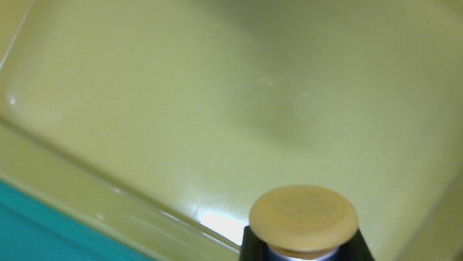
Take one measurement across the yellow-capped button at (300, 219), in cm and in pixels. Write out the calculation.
Real size: about 4.0 cm
Endpoints: (250, 219), (358, 219)
Size in pixels = 358 - 250 = 108 px
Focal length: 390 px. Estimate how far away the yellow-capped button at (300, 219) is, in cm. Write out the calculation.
Distance from the camera = focal length * real size / size in pixels = 390 * 4.0 / 108 = 14.4 cm
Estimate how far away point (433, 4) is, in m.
0.24
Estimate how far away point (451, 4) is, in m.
0.24
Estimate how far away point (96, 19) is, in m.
0.23
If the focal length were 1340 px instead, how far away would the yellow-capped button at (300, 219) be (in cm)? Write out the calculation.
Distance from the camera = focal length * real size / size in pixels = 1340 * 4.0 / 108 = 49.6 cm
